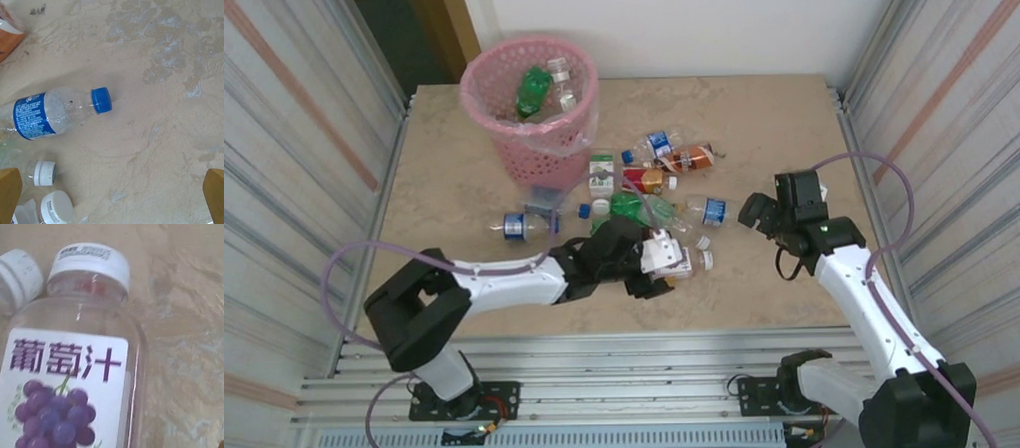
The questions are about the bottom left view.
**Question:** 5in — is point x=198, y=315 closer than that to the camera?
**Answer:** No

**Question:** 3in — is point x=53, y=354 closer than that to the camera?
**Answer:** No

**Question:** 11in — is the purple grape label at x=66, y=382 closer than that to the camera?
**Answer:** Yes

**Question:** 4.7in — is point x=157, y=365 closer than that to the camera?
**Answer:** No

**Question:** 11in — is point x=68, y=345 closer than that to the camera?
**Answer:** Yes

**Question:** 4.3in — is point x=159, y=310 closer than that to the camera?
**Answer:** No

